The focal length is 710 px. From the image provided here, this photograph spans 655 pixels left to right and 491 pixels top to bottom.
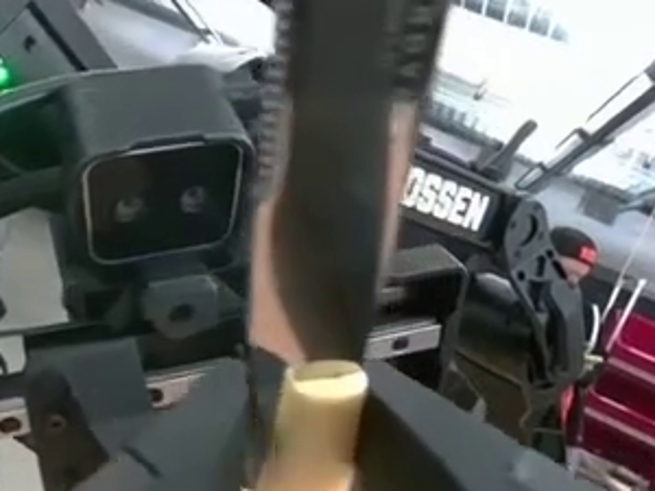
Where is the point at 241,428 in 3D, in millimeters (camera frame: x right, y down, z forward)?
(-11, 22, 84)

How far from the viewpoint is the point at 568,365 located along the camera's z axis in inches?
18.85

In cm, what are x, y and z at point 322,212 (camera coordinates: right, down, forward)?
(-0.1, -0.4, 7.8)

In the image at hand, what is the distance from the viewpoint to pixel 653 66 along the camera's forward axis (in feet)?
10.306

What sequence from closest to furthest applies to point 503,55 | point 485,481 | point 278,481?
point 485,481, point 278,481, point 503,55

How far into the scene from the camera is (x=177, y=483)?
0.212ft

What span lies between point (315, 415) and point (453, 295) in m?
0.156

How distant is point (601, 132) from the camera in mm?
3938

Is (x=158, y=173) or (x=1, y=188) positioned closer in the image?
(x=158, y=173)

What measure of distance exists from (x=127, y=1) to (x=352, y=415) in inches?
181.82

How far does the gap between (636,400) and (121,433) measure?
4.463 m

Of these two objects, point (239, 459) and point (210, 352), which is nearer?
point (239, 459)

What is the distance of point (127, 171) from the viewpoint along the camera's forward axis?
7.07 inches

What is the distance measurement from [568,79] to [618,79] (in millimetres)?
287

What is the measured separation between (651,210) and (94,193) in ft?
15.582

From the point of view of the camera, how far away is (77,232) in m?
0.185

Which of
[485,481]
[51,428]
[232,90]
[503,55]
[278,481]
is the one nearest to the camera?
[485,481]

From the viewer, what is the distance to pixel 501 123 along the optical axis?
4489 mm

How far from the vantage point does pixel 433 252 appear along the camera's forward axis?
24.4cm

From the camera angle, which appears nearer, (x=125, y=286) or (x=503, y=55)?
(x=125, y=286)

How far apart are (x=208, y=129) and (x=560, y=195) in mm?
4687

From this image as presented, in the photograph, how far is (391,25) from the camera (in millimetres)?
71

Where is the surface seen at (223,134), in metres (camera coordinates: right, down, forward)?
(-0.028, -0.030, 0.188)
